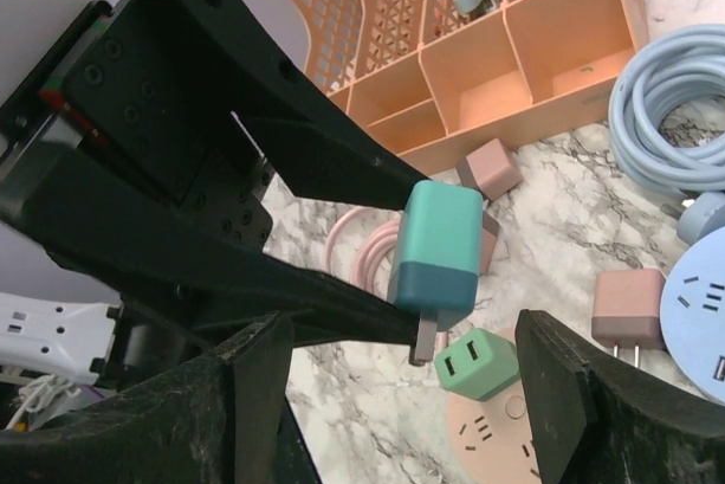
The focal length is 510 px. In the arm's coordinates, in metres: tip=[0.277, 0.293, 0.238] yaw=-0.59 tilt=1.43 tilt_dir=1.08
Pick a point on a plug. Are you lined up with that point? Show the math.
Plug: at (476, 365)
Going straight down, the gripper lands at: (629, 435)
Offset right in the picture: about -0.061 m
Offset up in the picture: about 0.036 m
Picture right, in the arm's axes = (cos(yaw), sin(yaw)) = (cos(-0.59), sin(-0.59)) = (0.831, -0.556)
Picture up, in the arm's axes = (-sin(yaw), cos(yaw)) = (0.556, 0.831)
Move = offset right * picture right + offset up * picture up = -0.061 * (0.831, -0.556) + 0.036 * (0.556, 0.831) = (-0.031, 0.064) m
Goal = tip + move = (0.277, 0.293) + (-0.031, 0.064) = (0.246, 0.357) m
Distance to move = sqrt((-0.031)^2 + 0.064^2) = 0.071 m
Lined up (within 0.02 m)? 0.071 >= 0.02, so no
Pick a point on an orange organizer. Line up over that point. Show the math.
Orange organizer: at (448, 81)
Going straight down, the gripper lands at: (629, 435)
Offset right in the picture: about -0.081 m
Offset up in the picture: about 0.302 m
Picture right, in the arm's axes = (cos(yaw), sin(yaw)) = (cos(-0.59), sin(-0.59)) = (0.831, -0.556)
Picture up, in the arm's axes = (-sin(yaw), cos(yaw)) = (0.556, 0.831)
Move = offset right * picture right + offset up * picture up = -0.081 * (0.831, -0.556) + 0.302 * (0.556, 0.831) = (0.101, 0.296) m
Goal = tip + move = (0.277, 0.293) + (0.101, 0.296) = (0.378, 0.589) m
Distance to move = sqrt(0.101^2 + 0.296^2) = 0.313 m
Lined up before the move (within 0.02 m)? 0.313 >= 0.02, so no
